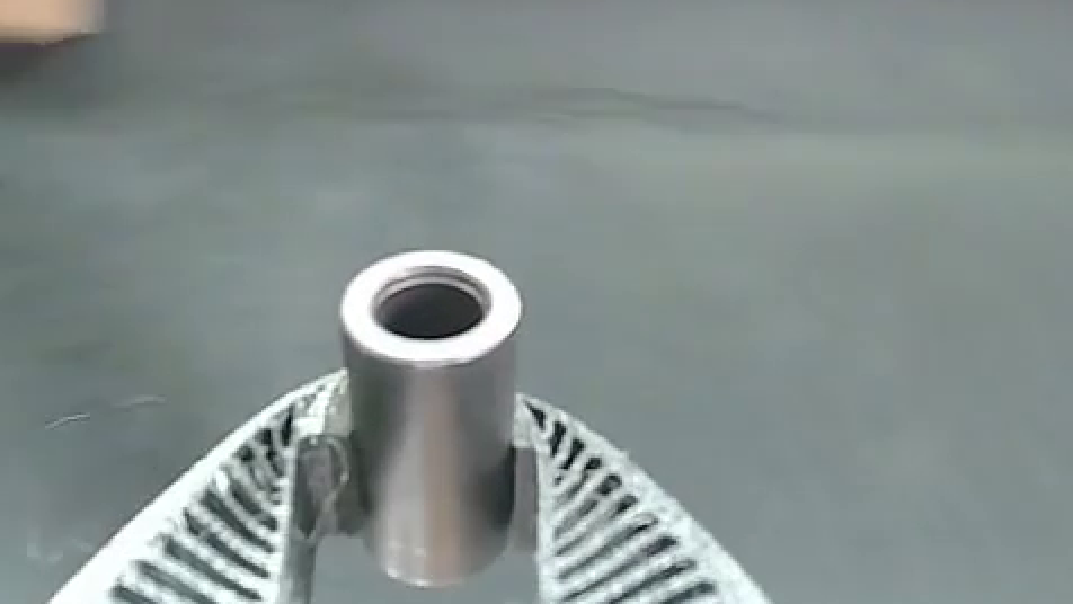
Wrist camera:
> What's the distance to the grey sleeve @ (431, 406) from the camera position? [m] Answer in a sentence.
The distance between the lens and the grey sleeve @ (431, 406) is 0.110 m.
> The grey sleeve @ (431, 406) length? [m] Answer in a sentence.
Lengthwise, the grey sleeve @ (431, 406) comes in at around 0.041 m.
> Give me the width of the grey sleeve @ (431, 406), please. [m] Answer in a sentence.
The grey sleeve @ (431, 406) measures 0.019 m across.
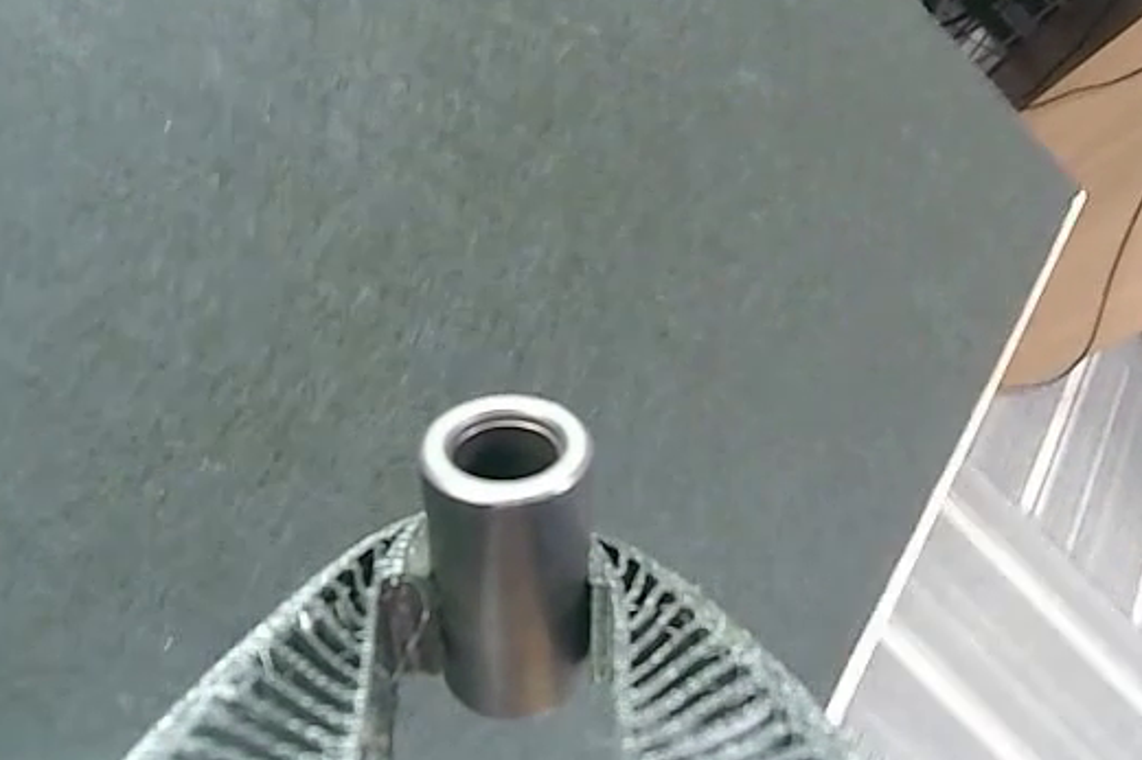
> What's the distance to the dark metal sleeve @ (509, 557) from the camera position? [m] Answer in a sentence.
The distance between the lens and the dark metal sleeve @ (509, 557) is 0.109 m.
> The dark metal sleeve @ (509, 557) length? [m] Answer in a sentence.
Lengthwise, the dark metal sleeve @ (509, 557) comes in at around 0.040 m.
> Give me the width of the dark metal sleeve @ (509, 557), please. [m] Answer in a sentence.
The dark metal sleeve @ (509, 557) measures 0.018 m across.
